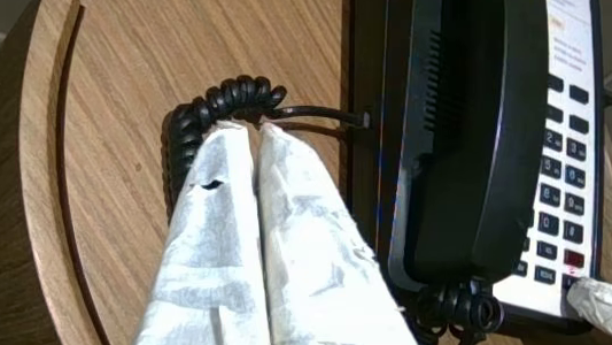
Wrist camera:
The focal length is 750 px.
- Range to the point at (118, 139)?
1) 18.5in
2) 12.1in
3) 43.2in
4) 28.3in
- 2)
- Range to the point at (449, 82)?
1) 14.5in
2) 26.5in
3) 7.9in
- 1)
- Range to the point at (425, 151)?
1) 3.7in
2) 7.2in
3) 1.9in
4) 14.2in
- 4)
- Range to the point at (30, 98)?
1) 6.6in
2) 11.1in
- 2)
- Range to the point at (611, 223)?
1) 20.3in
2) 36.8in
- 1)
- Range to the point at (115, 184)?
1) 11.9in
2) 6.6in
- 1)
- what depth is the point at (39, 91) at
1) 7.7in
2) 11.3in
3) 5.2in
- 2)
